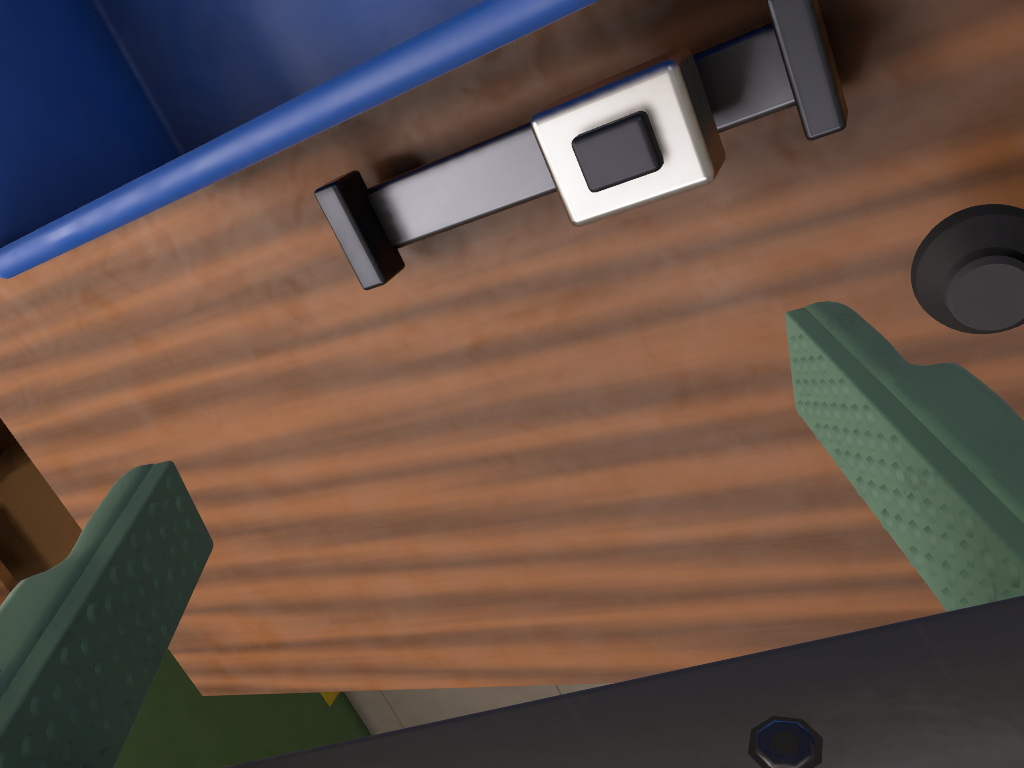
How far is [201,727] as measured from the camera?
177.8 centimetres

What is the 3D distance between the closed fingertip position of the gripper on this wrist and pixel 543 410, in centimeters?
41.4

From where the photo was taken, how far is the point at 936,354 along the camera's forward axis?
1.493 feet

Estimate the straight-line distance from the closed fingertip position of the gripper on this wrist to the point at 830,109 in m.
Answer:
0.292

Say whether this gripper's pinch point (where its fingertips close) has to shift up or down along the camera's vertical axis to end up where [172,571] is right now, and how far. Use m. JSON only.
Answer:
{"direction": "down", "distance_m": 0.022}

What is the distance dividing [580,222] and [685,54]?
8.5 centimetres

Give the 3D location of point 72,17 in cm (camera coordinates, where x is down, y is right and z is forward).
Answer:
(-21.6, -25.9, 49.6)

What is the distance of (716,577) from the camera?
1.916 ft

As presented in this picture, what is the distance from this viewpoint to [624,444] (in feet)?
1.825

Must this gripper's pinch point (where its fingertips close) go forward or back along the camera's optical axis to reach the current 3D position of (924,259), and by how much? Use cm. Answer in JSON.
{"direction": "forward", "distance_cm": 21.8}

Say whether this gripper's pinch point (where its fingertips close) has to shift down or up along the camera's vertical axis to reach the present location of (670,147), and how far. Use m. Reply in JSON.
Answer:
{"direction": "up", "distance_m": 0.111}

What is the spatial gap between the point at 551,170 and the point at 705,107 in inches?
2.88

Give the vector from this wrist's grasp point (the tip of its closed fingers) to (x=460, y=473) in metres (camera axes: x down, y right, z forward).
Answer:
(0.057, -0.033, 0.468)

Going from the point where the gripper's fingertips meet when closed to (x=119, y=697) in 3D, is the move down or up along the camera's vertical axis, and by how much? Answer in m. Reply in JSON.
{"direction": "down", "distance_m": 0.035}

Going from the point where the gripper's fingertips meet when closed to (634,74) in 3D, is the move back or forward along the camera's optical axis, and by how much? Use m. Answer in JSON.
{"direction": "forward", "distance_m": 0.203}

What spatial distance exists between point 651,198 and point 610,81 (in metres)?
0.053

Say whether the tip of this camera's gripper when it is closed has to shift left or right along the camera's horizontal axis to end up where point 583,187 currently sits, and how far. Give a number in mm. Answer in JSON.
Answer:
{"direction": "right", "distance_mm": 38}

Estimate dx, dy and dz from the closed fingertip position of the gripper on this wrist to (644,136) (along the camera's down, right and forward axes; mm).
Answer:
(-114, 61, 203)

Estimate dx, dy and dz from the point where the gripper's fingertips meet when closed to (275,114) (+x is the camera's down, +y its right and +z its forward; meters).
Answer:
(-0.115, -0.088, 0.179)

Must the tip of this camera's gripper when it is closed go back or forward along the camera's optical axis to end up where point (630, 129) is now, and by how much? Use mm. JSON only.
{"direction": "forward", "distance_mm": 204}
